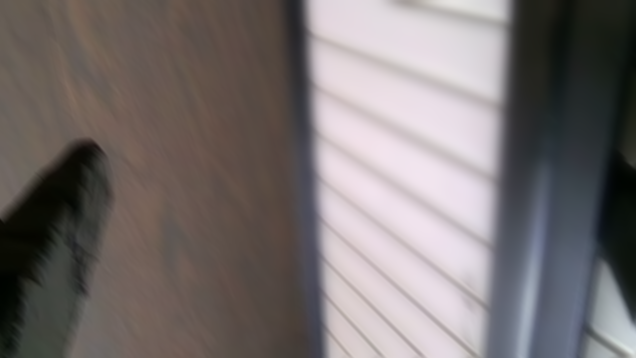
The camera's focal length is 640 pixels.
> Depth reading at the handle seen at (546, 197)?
0.132 metres
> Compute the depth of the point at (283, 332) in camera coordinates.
0.461 metres
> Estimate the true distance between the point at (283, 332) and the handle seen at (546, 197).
0.354 metres
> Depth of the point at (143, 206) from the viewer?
0.377 metres
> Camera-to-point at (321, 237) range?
0.298 metres
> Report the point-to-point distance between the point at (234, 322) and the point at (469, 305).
0.271 metres
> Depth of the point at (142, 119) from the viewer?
0.357 metres
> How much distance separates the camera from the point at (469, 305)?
0.197 metres
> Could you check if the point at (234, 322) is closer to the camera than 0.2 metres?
No
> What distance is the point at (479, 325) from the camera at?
0.195 metres
